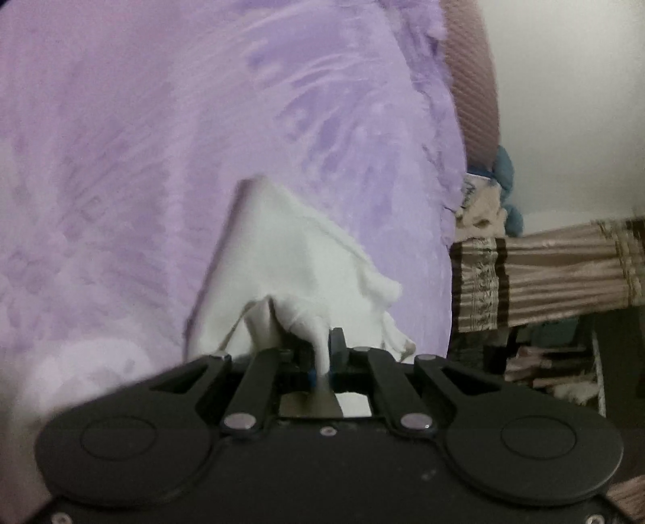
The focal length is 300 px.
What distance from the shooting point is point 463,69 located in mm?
1245

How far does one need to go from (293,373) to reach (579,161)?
102.63 inches

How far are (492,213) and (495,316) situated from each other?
0.693 m

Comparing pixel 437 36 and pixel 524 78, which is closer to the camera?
pixel 437 36

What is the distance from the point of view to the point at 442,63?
3.416 feet

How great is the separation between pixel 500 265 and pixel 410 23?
1.532 meters

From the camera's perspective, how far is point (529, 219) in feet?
7.208

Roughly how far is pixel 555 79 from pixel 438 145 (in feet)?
3.922

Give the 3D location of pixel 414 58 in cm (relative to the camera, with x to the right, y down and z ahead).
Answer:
(32.6, -79.5, 92.8)

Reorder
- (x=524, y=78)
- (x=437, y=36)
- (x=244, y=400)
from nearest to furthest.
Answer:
1. (x=244, y=400)
2. (x=437, y=36)
3. (x=524, y=78)

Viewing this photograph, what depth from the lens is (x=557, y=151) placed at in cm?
164.8

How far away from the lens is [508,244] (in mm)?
1763

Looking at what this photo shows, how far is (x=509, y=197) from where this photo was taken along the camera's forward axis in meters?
2.100

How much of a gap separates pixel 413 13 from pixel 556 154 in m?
1.658

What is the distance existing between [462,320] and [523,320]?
443 mm

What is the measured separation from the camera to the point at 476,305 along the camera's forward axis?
1.661m

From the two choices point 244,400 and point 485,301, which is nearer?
point 244,400

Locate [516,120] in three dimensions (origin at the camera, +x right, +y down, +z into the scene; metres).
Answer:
(1.284, -0.992, 1.600)

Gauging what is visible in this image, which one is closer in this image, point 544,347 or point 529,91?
point 529,91

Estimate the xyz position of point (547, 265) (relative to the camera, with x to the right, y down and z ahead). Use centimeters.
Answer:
(149.7, 0.4, 168.1)

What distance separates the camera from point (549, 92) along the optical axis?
134.7 cm

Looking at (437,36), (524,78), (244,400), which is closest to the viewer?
(244,400)

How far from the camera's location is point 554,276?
1592mm
